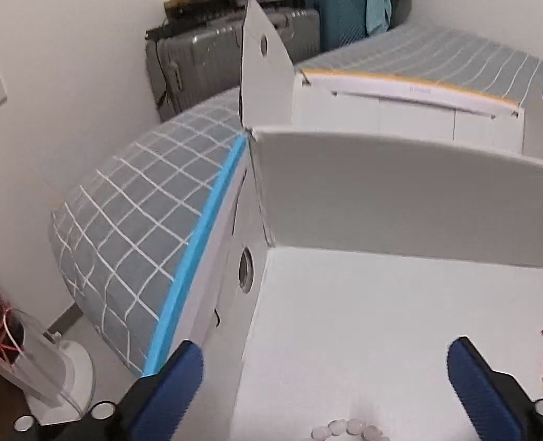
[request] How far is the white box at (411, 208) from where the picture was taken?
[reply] 23.5 cm
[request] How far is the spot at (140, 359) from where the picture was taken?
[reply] 26.5 cm
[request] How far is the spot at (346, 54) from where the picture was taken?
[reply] 78.9 cm
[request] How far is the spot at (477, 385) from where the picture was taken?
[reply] 6.8 cm
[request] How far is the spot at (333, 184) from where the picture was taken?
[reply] 23.5 cm
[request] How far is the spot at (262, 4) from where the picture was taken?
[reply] 76.4 cm
